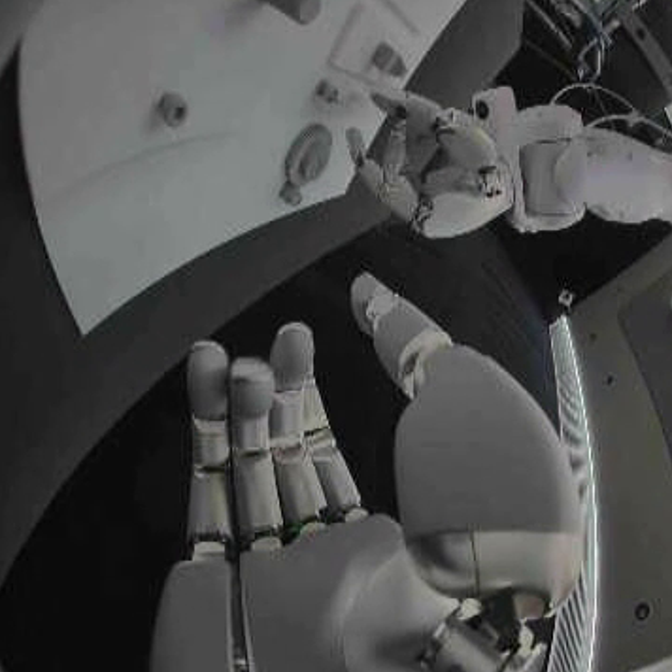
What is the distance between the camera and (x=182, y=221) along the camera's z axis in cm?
19.0

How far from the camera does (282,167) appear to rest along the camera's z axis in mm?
247

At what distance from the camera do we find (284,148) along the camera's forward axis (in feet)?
0.747

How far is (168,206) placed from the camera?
0.552 feet

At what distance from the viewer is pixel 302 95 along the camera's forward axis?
7.54 inches

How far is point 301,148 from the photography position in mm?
231

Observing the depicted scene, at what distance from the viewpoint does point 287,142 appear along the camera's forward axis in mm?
225

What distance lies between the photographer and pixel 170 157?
14.2 cm

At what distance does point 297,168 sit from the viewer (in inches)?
9.83
